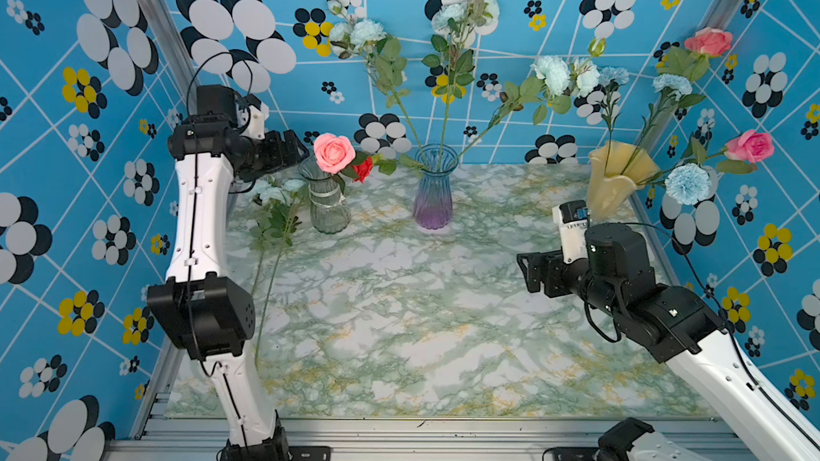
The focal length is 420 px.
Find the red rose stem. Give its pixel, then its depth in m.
(389, 166), 0.884 m
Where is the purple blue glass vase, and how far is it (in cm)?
(434, 199), 107.7 cm
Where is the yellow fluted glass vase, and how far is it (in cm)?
(615, 170), 100.1 cm
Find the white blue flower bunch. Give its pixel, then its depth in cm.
(553, 82), 75.2 cm
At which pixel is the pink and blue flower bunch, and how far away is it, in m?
(686, 169), 0.743 m
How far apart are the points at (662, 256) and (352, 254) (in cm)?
81.2
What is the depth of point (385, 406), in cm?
82.4
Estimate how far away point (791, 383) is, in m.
0.748
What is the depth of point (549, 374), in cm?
86.0
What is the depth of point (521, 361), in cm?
88.2
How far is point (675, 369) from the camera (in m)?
0.482
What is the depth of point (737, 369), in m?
0.445
